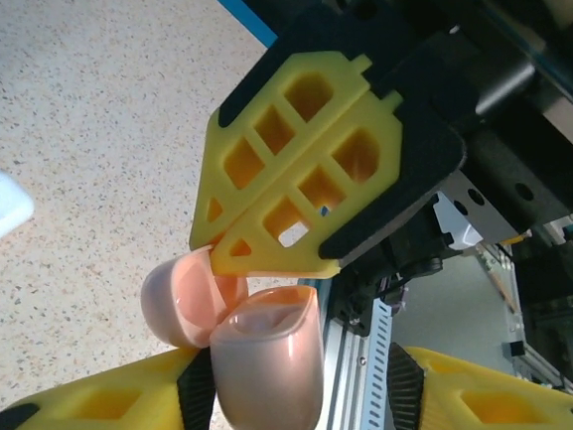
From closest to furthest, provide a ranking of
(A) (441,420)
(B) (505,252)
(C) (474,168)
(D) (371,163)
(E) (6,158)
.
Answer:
(A) (441,420)
(D) (371,163)
(C) (474,168)
(E) (6,158)
(B) (505,252)

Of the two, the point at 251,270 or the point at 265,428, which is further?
the point at 251,270

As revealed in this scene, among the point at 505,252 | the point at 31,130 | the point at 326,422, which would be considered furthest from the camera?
the point at 505,252

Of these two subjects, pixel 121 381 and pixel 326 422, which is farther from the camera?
pixel 326 422

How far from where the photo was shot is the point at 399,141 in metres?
0.082

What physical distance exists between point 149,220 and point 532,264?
3807mm

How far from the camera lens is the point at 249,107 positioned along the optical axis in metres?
0.095

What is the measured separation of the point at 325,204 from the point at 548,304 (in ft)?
13.002

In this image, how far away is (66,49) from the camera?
37.6 centimetres

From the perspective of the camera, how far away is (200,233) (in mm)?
102

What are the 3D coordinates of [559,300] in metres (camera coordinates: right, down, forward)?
(2.332, 0.728, 3.190)

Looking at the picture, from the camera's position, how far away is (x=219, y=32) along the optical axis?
1.777 ft

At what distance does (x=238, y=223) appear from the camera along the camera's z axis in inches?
3.81

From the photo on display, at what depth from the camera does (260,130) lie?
98 mm

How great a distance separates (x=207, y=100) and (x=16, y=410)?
44.8 centimetres

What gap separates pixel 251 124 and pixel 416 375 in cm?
6.7

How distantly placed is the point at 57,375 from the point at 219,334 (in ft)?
0.834

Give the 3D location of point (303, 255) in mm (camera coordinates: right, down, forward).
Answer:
(4, 10, 90)

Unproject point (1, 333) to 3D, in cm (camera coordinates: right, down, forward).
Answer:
(-19.1, 7.9, 26.0)

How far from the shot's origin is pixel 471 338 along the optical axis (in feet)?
2.220

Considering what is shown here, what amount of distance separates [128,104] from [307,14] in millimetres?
355

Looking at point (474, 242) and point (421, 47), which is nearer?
point (421, 47)

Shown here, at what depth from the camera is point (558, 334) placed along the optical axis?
3172 mm
